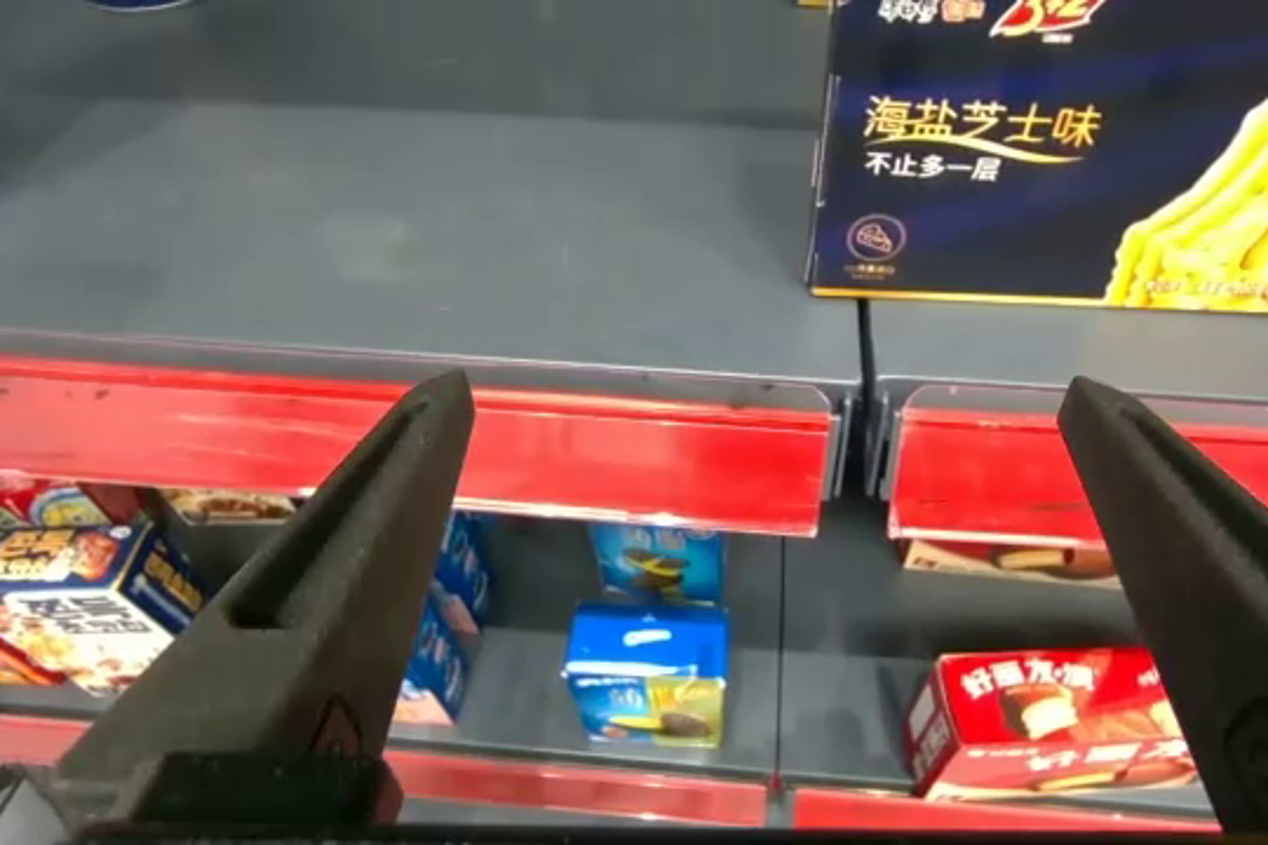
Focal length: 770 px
nearest to cam (the red shelf rail at pixel (583, 456)|the dark blue cracker box at pixel (644, 658)):
red shelf rail
breadth of the dark blue cracker box at pixel (644, 658) (metres):
0.092
